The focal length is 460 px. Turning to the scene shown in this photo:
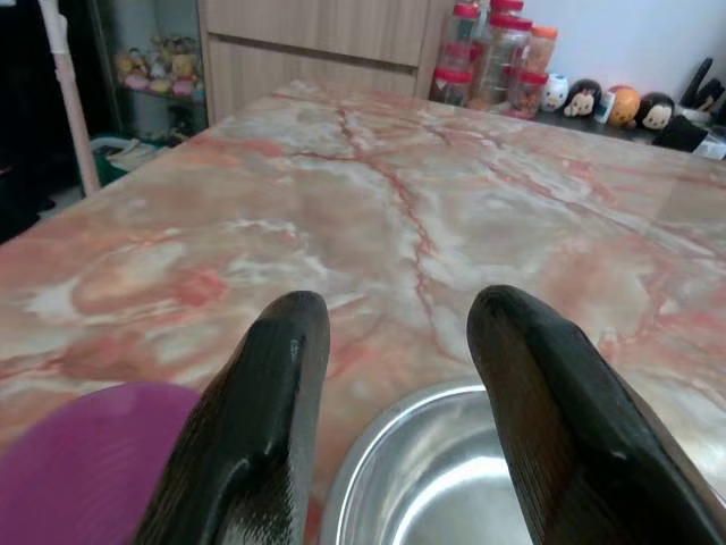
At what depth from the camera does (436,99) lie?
3.983 feet

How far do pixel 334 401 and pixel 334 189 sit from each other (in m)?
0.27

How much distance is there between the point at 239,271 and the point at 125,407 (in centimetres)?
20.0

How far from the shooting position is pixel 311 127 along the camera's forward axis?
24.12 inches

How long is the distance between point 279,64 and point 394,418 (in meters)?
1.07

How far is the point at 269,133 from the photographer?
0.58 m

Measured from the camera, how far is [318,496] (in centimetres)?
21.1

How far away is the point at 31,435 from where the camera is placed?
140 mm

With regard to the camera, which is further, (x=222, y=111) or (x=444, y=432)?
(x=222, y=111)

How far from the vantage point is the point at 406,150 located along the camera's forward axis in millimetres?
584

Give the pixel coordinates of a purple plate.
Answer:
(86, 464)

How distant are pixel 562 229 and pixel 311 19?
2.687ft

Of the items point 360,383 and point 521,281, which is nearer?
point 360,383

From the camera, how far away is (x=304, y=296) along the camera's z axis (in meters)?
0.09

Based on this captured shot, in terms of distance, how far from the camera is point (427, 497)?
0.21m

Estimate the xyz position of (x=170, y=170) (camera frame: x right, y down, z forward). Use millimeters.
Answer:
(-199, -107, 465)

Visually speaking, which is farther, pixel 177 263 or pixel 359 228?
pixel 359 228

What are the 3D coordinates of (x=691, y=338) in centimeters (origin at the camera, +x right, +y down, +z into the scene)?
(24.4, 4.7, 34.3)
